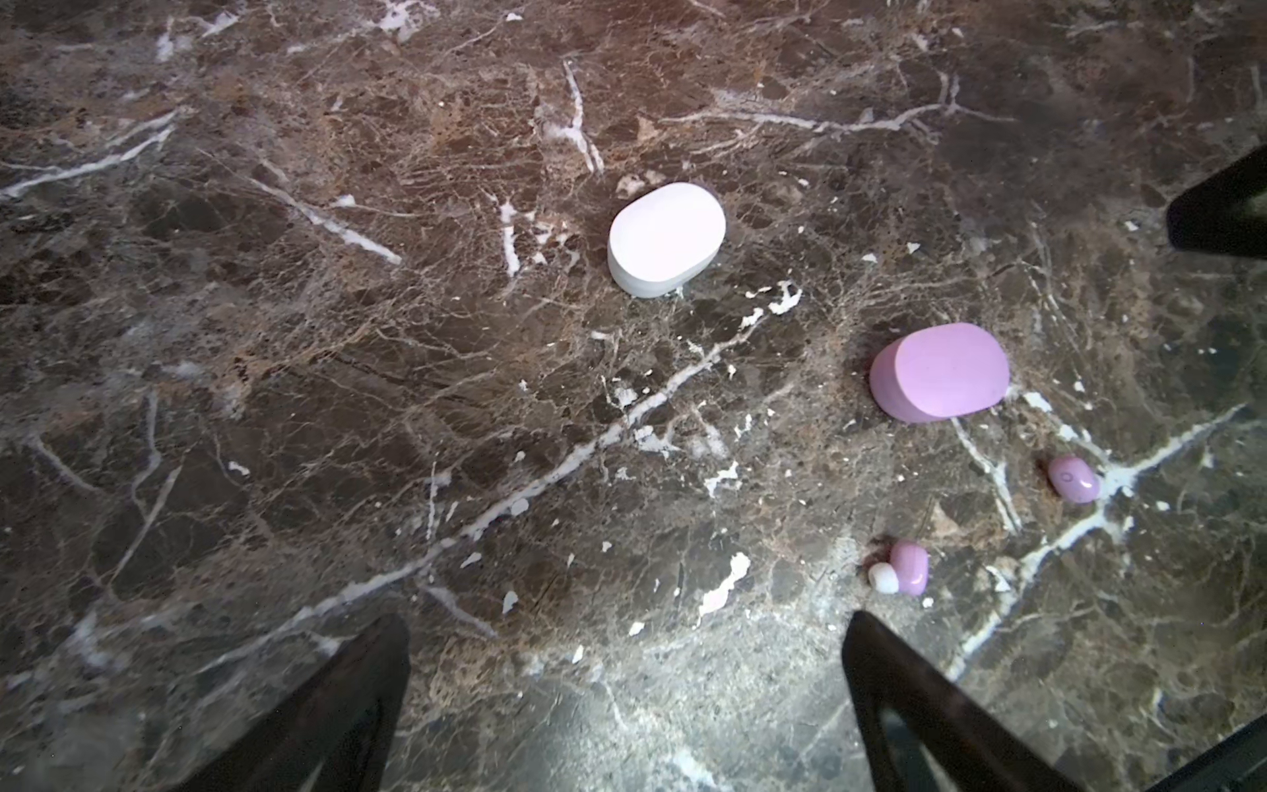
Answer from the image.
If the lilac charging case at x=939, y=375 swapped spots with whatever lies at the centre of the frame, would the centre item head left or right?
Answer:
right
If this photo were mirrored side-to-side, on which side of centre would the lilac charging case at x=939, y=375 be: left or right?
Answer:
left
